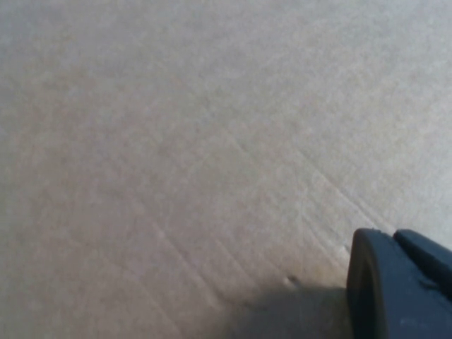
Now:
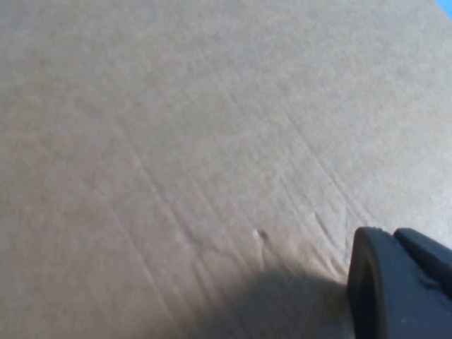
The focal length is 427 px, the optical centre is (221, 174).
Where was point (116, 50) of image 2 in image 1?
[127, 131]
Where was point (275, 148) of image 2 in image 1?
[293, 188]
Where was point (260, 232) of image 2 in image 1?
[291, 277]
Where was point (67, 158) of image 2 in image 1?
[97, 245]
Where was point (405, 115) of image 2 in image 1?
[426, 120]
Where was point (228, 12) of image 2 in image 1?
[227, 64]
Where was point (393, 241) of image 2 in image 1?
on the gripper
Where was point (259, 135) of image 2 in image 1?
[275, 178]
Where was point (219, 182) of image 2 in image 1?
[242, 236]
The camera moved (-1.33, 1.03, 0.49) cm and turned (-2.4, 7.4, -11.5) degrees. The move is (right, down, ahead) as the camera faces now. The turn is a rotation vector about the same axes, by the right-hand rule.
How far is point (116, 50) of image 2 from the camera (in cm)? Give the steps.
In image 1: (127, 131)
Lens distortion: small
Corrected for the turn = (127, 131) rotated by (2.4, -7.4, 11.5) degrees = (80, 87)
Shift in y = 87 - 50 = 37 px
Pixels from centre = 87 - 174 = -87 px
Depth = (focal length * move down - pixels from centre * move ahead) / shift = (427 * 1.03 - (-87) * 0.49) / 37 = (439.81 - (-42.63)) / 37 = 482.44 / 37 = 13.0 cm
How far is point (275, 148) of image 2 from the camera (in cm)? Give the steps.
In image 1: (293, 188)
Lens distortion: small
Corrected for the turn = (293, 188) rotated by (2.4, -7.4, 11.5) degrees = (235, 179)
Shift in x = 235 - 275 = -40 px
Pixels from centre = 235 - 221 = 14 px
Depth = (focal length * move right - pixels from centre * move ahead) / shift = (427 * (-1.33) - 14 * 0.49) / (-40) = (-567.91 - 6.86) / (-40) = -574.77 / (-40) = 14.4 cm
